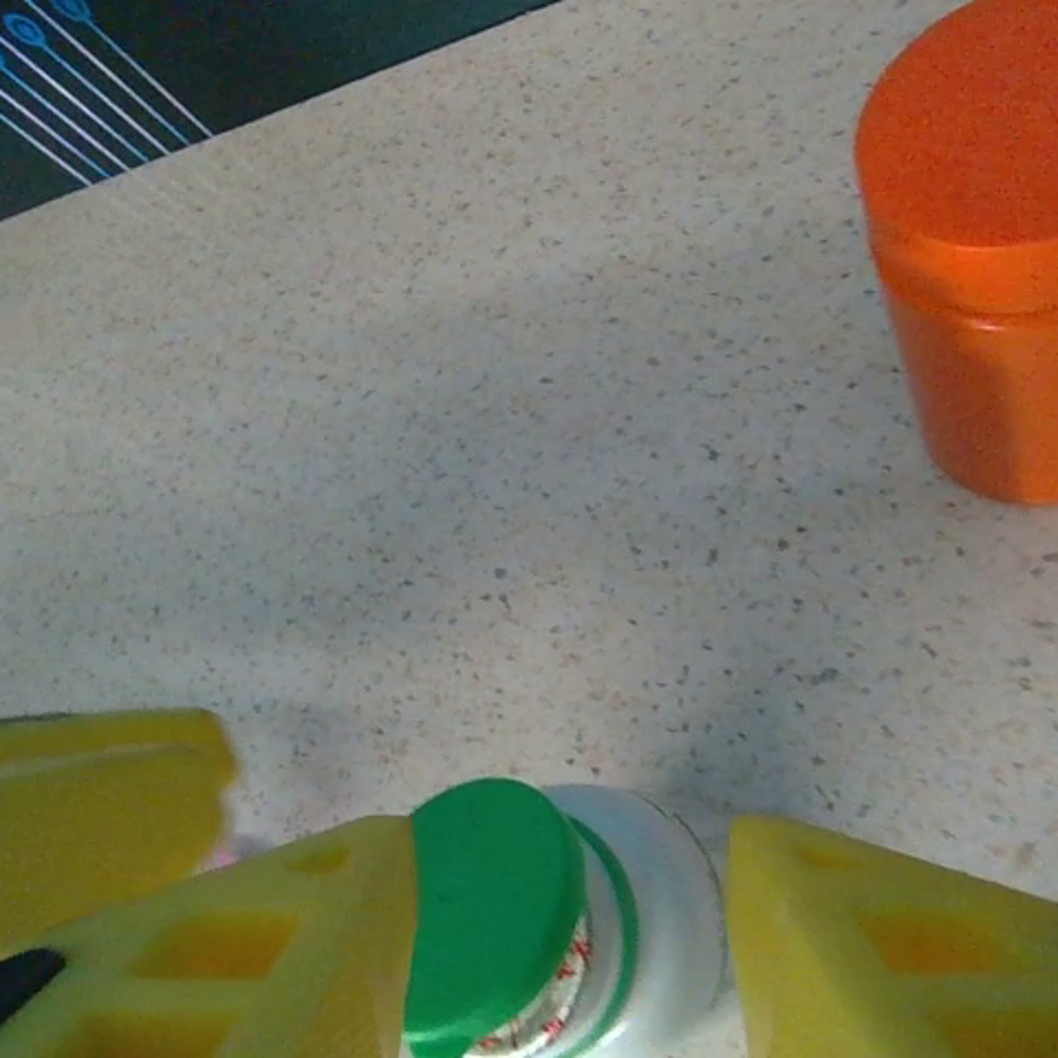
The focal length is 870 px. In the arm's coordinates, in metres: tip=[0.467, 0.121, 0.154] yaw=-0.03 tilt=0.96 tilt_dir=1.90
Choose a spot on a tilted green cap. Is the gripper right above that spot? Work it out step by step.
Tilted green cap: pixel (488, 904)
Spot straight below the gripper: (834, 889)
Gap right in the picture ≈ -0.027 m
Gap up in the picture ≈ -0.004 m
Picture right, in the arm's axes = (cos(yaw), sin(yaw)) = (cos(-0.03), sin(-0.03)) = (1.000, -0.030)
Picture up, in the arm's axes = (-sin(yaw), cos(yaw)) = (0.030, 1.000)
Move = gap right * picture right + gap up * picture up = -0.027 * (1.000, -0.030) + (-0.004) * (0.030, 1.000) = (-0.027, -0.003) m
New position = tip + move = (0.467, 0.121) + (-0.027, -0.003) = (0.440, 0.118) m
Distance to move = sqrt((-0.027)^2 + (-0.003)^2) = 0.027 m
Lined up (within 0.02 m)? 0.027 >= 0.02, so no
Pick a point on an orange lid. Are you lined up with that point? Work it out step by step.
Orange lid: pixel (1039, 135)
Spot straight below the gripper: (834, 889)
Gap right in the picture ≈ 0.067 m
Gap up in the picture ≈ 0.100 m
Picture right, in the arm's axes = (cos(yaw), sin(yaw)) = (cos(-0.03), sin(-0.03)) = (1.000, -0.030)
Picture up, in the arm's axes = (-sin(yaw), cos(yaw)) = (0.030, 1.000)
Move = gap right * picture right + gap up * picture up = 0.067 * (1.000, -0.030) + 0.100 * (0.030, 1.000) = (0.070, 0.098) m
New position = tip + move = (0.467, 0.121) + (0.070, 0.098) = (0.537, 0.219) m
Distance to move = sqrt(0.070^2 + 0.098^2) = 0.120 m
Lined up (within 0.02 m)? 0.120 >= 0.02, so no
